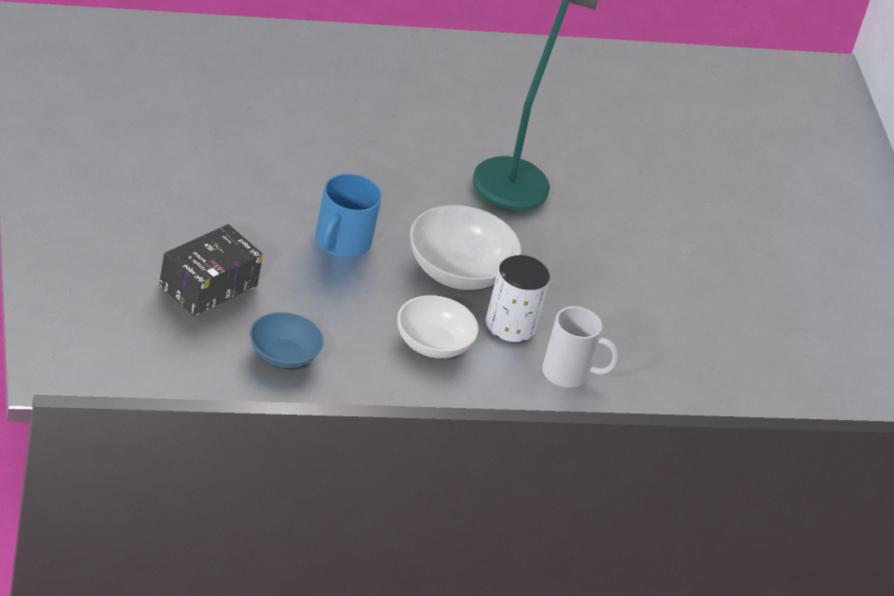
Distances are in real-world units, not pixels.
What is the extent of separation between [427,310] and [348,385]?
0.193 m

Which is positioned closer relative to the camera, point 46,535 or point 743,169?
point 46,535

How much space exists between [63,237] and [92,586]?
0.730 meters

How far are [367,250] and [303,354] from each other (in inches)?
10.25

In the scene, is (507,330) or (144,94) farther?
(144,94)

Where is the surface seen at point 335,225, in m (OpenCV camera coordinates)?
(-0.162, -0.105, 4.114)

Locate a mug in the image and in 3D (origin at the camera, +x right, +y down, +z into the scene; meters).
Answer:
[575,347], at (0.181, 0.070, 3.974)

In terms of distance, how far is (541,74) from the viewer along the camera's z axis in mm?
4196

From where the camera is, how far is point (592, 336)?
156.27 inches

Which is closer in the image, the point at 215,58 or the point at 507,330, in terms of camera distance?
the point at 507,330

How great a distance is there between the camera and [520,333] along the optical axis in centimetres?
406.0

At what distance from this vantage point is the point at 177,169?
4227 mm

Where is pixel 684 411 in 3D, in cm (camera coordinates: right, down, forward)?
(33.9, 16.1, 403.2)

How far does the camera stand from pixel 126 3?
5599mm

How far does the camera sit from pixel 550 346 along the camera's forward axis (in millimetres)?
4005

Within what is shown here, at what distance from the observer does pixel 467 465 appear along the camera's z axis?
3.449 m

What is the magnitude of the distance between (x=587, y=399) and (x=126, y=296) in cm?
66.7

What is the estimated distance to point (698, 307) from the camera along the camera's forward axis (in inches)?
165.70
